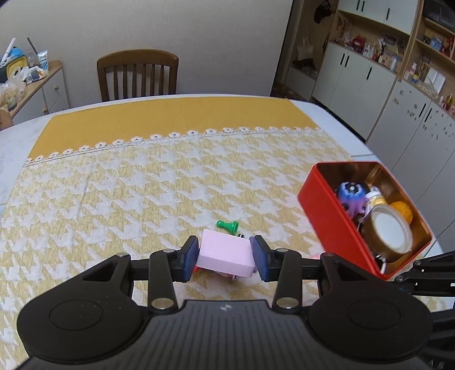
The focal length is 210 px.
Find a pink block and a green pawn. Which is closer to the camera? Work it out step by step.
Pink block: pixel (225, 253), depth ≈ 13.8 cm
Green pawn: pixel (231, 226), depth ≈ 25.1 cm
Compare the depths: 13.8 < 25.1
Answer: pink block
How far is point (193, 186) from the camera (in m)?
0.299
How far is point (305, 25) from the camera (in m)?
2.139
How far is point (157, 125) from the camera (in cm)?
39.2
